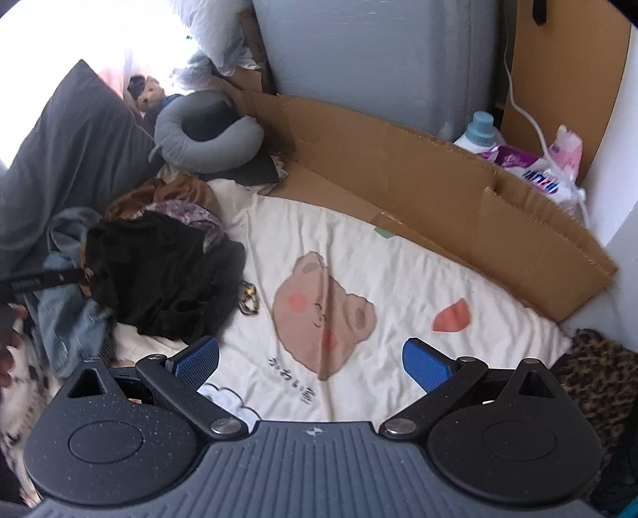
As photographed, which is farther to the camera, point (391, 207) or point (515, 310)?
point (391, 207)

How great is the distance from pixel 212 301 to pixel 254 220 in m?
0.204

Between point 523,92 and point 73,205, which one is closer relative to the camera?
point 523,92

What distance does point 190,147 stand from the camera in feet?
2.003

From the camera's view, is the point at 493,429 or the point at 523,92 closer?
the point at 493,429

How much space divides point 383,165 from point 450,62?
23.5 centimetres

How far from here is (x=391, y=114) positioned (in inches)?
18.22

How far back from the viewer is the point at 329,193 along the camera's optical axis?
671mm

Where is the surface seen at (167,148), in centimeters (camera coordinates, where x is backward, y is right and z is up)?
(-60.4, -36.0, 30.1)

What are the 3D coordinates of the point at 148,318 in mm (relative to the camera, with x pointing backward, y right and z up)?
(-497, -320, -86)

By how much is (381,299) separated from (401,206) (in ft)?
0.643

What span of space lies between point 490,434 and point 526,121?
0.621 m

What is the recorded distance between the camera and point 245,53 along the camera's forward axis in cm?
53.2

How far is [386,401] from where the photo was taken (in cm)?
40.6

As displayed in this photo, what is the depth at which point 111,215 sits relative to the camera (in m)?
0.580

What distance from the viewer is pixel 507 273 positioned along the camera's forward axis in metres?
0.431

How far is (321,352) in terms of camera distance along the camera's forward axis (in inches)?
18.24

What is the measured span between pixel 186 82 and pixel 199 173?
0.884ft

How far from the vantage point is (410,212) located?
0.549 m

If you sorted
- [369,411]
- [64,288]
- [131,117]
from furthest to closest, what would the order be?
[131,117]
[64,288]
[369,411]

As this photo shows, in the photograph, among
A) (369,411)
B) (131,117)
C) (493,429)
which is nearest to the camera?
(493,429)

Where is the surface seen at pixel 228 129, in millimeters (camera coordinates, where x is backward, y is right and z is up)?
(-642, -216, 351)

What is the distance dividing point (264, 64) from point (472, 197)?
0.537 metres
